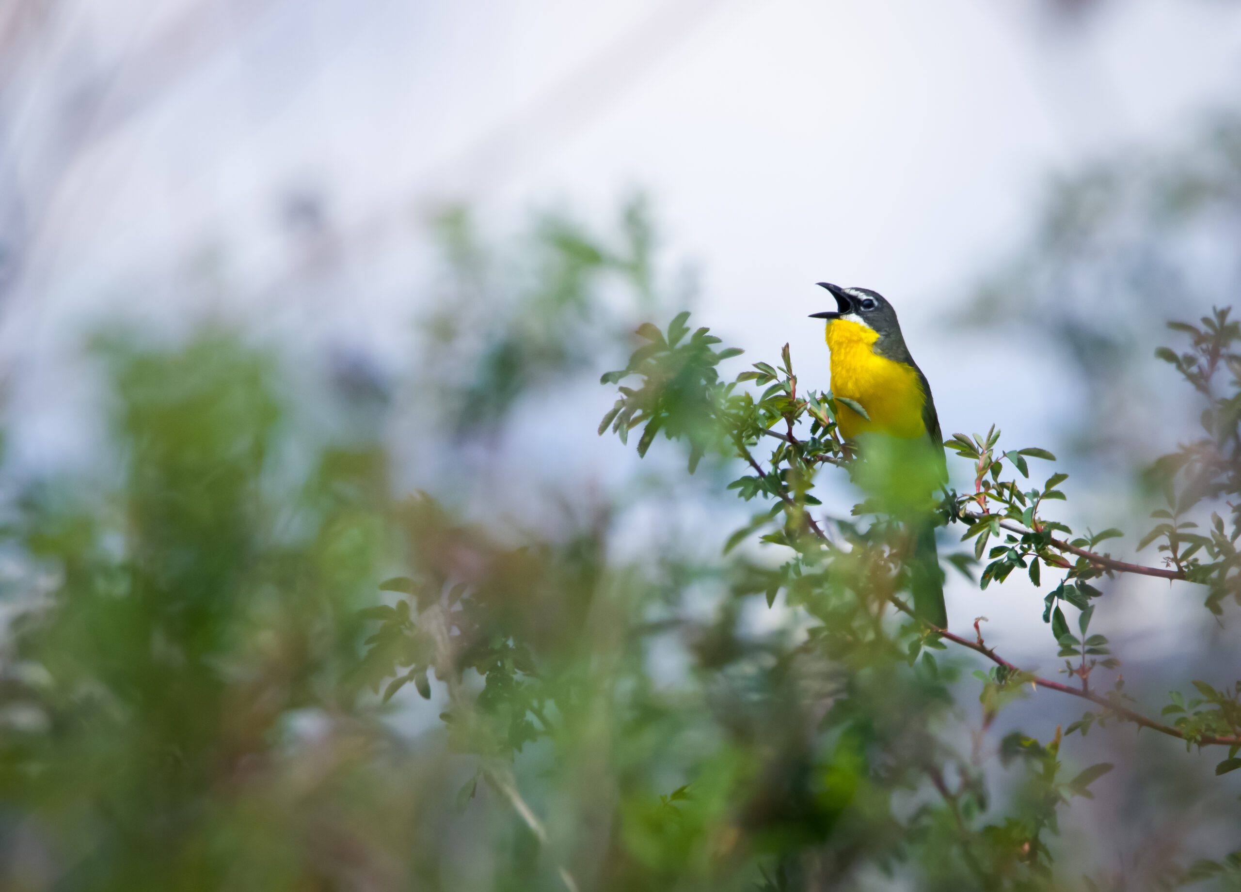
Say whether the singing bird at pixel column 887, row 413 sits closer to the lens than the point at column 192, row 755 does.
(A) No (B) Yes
A
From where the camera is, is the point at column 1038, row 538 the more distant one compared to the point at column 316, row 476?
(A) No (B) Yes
B
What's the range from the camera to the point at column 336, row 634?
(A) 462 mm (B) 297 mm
B
